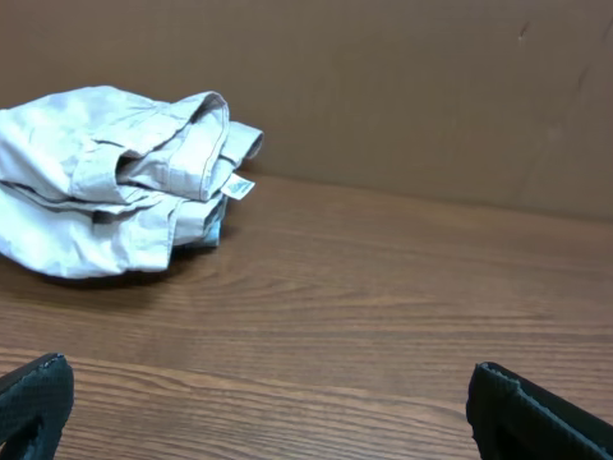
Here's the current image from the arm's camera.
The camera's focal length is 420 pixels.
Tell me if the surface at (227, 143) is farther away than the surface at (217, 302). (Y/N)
Y
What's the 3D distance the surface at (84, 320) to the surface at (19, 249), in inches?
Approx. 2.9 inches
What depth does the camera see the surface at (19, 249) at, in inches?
Approx. 11.8 inches
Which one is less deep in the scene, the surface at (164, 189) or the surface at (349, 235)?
The surface at (164, 189)
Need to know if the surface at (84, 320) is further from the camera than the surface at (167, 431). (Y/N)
Y
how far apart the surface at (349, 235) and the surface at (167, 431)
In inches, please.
Approx. 12.2 inches
